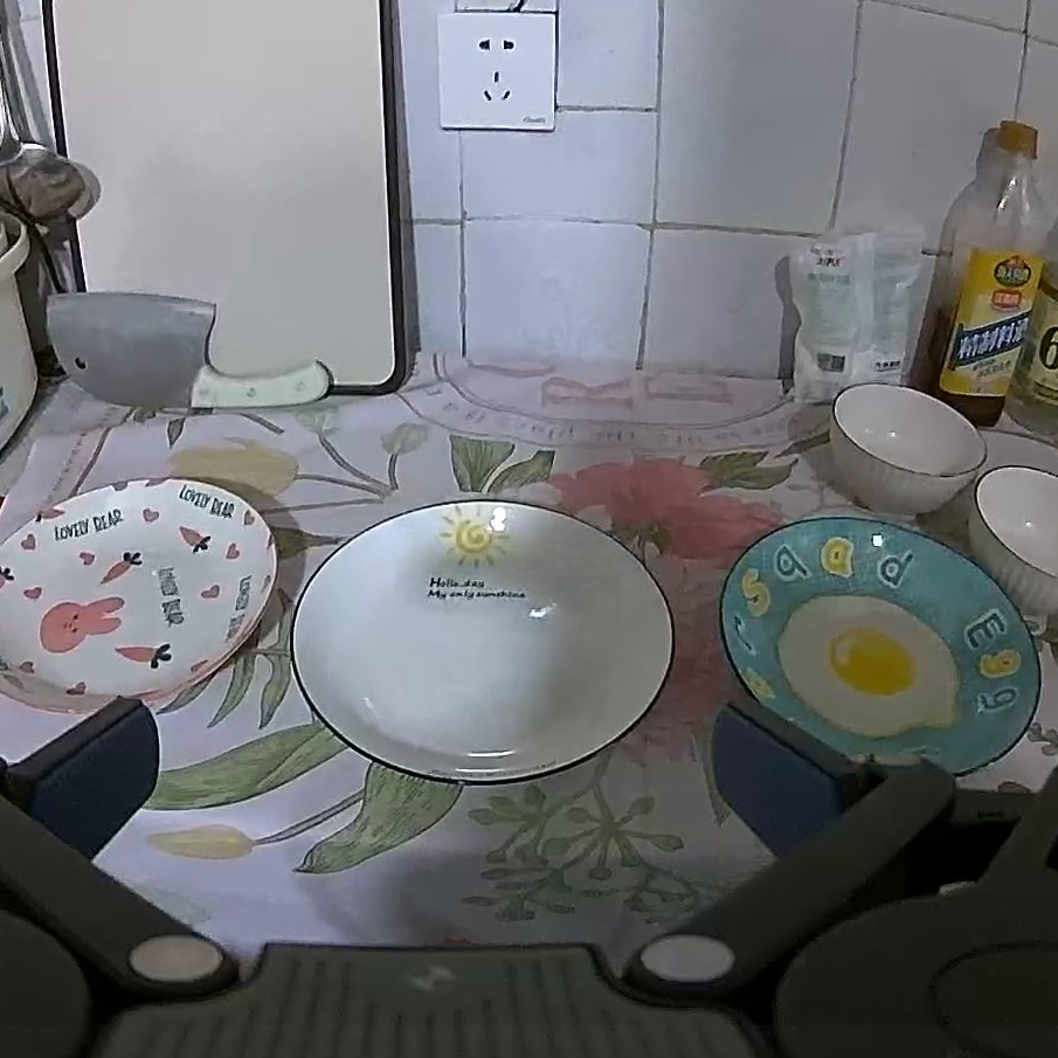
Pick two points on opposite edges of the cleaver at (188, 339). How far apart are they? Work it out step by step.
Real size ≈ 9.0 cm
Edges: (188, 298), (188, 407)
Size in the image = 407 - 298 = 109 px
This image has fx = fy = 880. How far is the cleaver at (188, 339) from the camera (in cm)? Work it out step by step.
Distance from the camera = focal length * real size / size in the image = 880 * 9.0 / 109 = 72.7 cm
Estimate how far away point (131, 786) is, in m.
0.128
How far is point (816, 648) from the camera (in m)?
0.468
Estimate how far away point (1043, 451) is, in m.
0.621
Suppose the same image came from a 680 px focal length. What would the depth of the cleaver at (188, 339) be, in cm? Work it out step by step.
Distance from the camera = focal length * real size / size in the image = 680 * 9.0 / 109 = 56.1 cm
